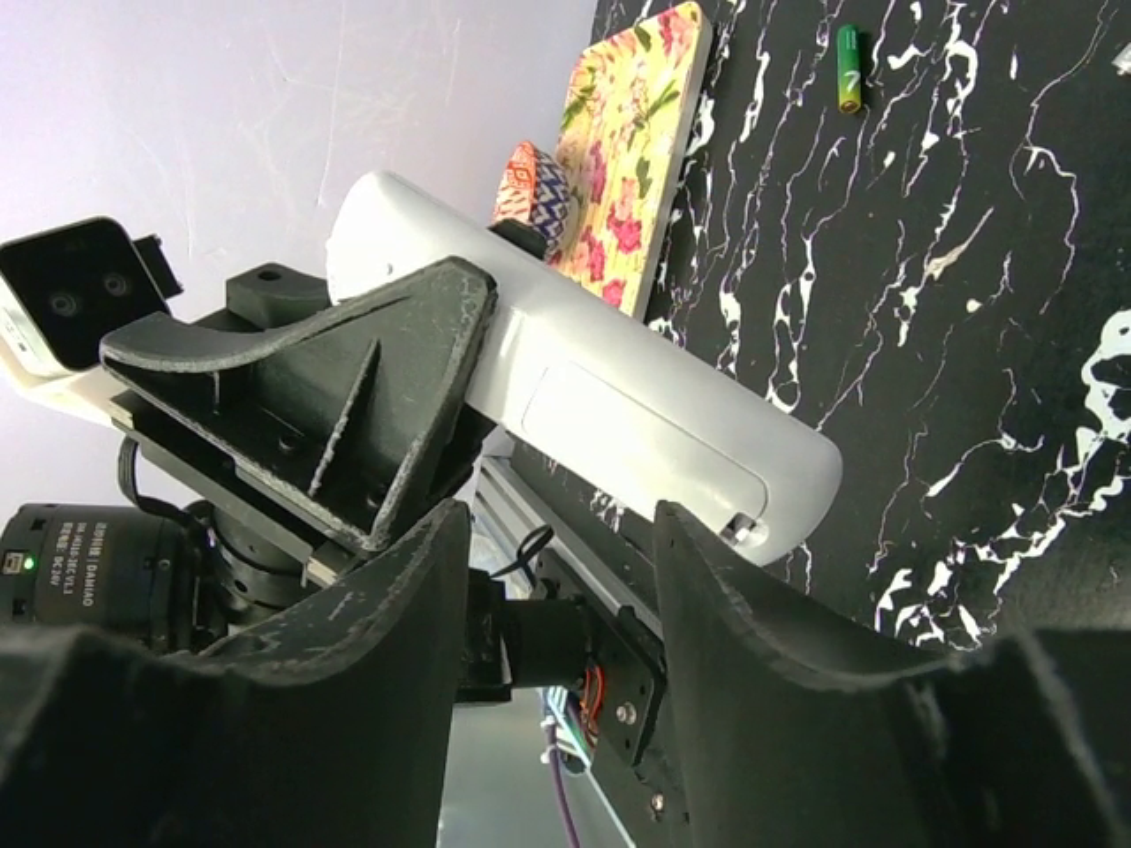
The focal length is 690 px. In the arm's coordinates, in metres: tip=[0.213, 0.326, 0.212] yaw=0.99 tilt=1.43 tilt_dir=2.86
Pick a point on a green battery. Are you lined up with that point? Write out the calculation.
Green battery: pixel (850, 80)
Spot straight below the gripper: (1101, 576)
Gap right in the picture ≈ -0.037 m
Gap up in the picture ≈ 0.247 m
Picture right, in the arm's axes = (cos(yaw), sin(yaw)) = (cos(0.99), sin(0.99)) = (0.549, 0.836)
Picture up, in the arm's axes = (-sin(yaw), cos(yaw)) = (-0.836, 0.549)
Move = gap right × picture right + gap up × picture up = -0.037 × (0.549, 0.836) + 0.247 × (-0.836, 0.549) = (-0.227, 0.105) m
Goal = tip + move = (0.213, 0.326) + (-0.227, 0.105) = (-0.014, 0.431) m
Length of the move = √((-0.227)² + 0.105²) = 0.250 m
Lined up (within 0.02 m)? 0.250 ≥ 0.02, so no
